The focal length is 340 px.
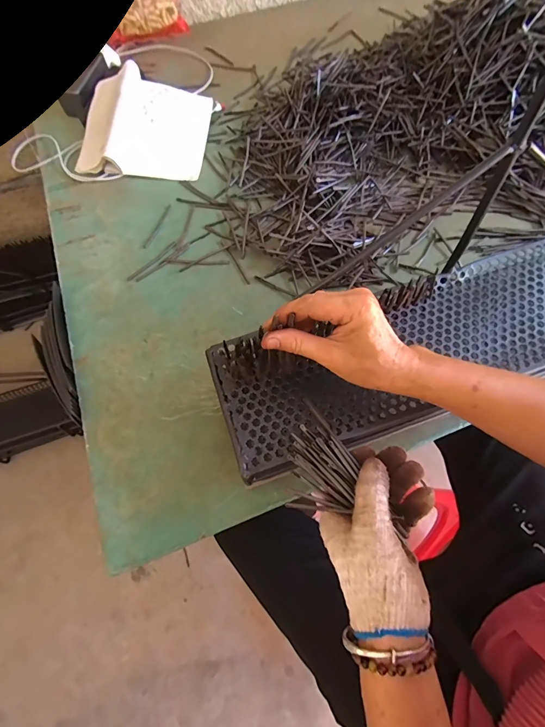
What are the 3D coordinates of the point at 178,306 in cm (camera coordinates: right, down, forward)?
(-13.7, -8.3, 49.7)

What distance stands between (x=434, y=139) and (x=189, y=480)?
0.685 metres

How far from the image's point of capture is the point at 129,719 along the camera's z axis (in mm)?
758

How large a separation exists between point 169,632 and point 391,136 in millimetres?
1174

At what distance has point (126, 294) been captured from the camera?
1.663 ft

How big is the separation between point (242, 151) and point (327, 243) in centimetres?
29.0

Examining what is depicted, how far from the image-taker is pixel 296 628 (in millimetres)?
426

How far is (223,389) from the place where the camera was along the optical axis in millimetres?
347

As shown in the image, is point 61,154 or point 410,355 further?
point 61,154

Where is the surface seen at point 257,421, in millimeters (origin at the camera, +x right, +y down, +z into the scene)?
(-15, 57, 331)

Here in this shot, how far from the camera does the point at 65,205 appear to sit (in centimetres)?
58.9

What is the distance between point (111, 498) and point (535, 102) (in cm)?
53.0

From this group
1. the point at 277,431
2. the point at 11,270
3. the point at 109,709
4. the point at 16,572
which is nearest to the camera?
the point at 277,431

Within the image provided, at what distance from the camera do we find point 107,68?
714 millimetres

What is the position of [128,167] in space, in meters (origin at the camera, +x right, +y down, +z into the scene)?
(-0.258, -0.350, 0.608)

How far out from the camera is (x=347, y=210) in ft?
1.788

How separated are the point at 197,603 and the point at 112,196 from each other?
924 mm

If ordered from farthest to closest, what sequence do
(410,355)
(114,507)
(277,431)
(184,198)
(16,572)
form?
1. (16,572)
2. (184,198)
3. (114,507)
4. (277,431)
5. (410,355)

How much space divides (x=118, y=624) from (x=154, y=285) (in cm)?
84.7

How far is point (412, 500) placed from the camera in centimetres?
28.6

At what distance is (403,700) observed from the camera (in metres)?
0.221

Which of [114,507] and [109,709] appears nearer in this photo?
[114,507]

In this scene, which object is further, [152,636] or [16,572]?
[16,572]
